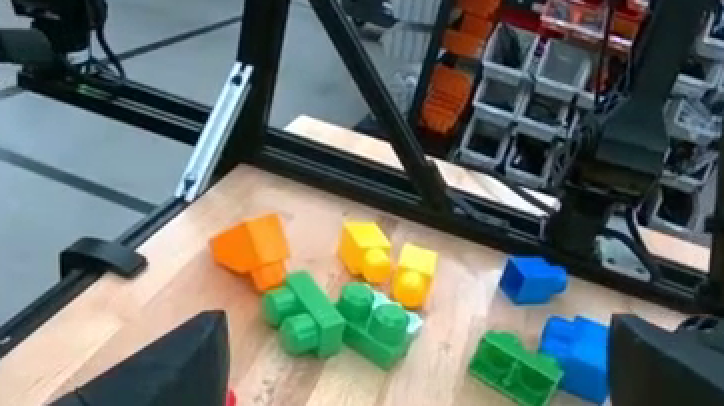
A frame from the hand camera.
With the gripper as reference, the blue block near (x=573, y=339) sits to the right.
Measured along the approach axis, the fingertips are short of the blue block near (x=573, y=339) by 35.2 centimetres.
